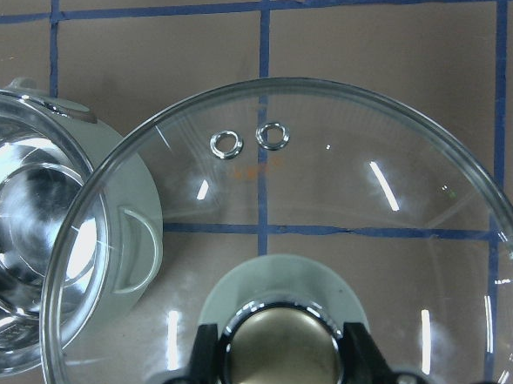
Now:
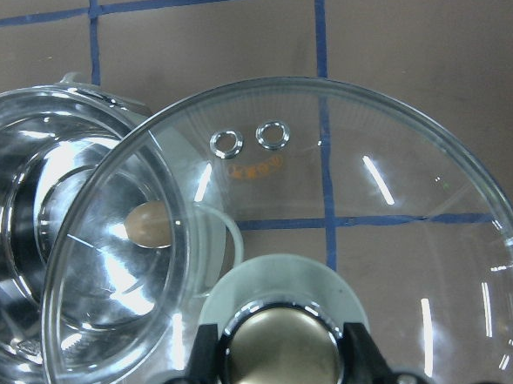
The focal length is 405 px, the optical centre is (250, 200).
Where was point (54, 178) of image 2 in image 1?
[3, 174]
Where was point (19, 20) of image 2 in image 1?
out of view
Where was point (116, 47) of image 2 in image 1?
[74, 52]
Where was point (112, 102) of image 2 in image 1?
[53, 109]
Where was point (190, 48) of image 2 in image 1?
[143, 57]
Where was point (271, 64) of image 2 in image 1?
[217, 77]
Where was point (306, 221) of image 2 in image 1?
[241, 227]
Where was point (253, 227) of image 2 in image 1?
[193, 230]
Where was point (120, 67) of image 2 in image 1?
[77, 71]
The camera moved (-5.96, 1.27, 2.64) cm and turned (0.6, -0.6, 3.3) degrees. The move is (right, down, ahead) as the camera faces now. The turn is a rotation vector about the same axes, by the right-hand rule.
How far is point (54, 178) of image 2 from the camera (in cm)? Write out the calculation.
Same point in image 1: (3, 174)
Lens distortion: small
With the camera's turn undone = (3, 174) rotated by (-0.6, 0.6, -3.3) degrees = (8, 192)
Disparity in x = 8 - 54 = -46 px
Pixels from centre = 8 - 250 = -242 px
Depth = (focal length * move right - pixels from centre * move ahead) / disparity = (405 * (-5.96) - (-242) * 2.64) / (-46) = (-2413.8 - (-638.88)) / (-46) = -1774.92 / (-46) = 38.6 cm
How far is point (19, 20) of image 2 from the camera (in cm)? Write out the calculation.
Same point in image 1: out of view, so can't triangulate
Estimated depth ~ 45.0 cm
